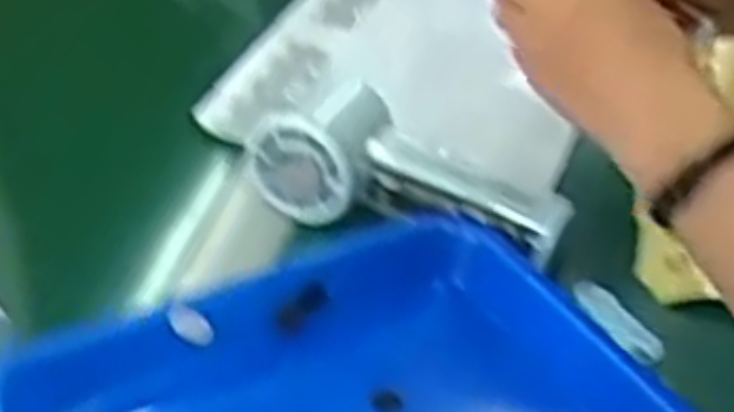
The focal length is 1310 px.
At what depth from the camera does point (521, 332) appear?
57.4cm

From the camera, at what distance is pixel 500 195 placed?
24.30 inches

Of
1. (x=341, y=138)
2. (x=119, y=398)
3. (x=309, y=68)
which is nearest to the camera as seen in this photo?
(x=119, y=398)

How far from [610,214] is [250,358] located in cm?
19.1

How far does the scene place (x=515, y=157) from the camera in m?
0.72

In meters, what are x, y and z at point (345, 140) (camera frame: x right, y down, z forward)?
(-0.010, -0.031, 0.621)

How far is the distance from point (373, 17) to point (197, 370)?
0.34 metres

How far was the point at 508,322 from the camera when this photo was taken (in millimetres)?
581

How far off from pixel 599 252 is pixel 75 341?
0.26 meters

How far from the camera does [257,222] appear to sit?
0.66 metres

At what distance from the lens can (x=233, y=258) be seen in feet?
2.22

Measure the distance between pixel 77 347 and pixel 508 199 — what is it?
0.21 m

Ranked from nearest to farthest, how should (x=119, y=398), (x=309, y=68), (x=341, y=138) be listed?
1. (x=119, y=398)
2. (x=341, y=138)
3. (x=309, y=68)

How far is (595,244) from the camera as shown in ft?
2.10

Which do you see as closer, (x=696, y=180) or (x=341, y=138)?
(x=696, y=180)

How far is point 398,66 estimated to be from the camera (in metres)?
0.80

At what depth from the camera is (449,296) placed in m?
0.60

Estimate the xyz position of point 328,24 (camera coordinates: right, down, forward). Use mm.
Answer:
(-23, -109, 794)

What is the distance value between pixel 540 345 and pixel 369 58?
0.957 feet

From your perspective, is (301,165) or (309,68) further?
(309,68)

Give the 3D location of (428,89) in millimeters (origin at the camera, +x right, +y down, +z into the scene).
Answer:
(36, -69, 783)

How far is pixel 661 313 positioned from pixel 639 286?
16 millimetres

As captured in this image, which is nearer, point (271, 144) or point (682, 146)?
point (682, 146)
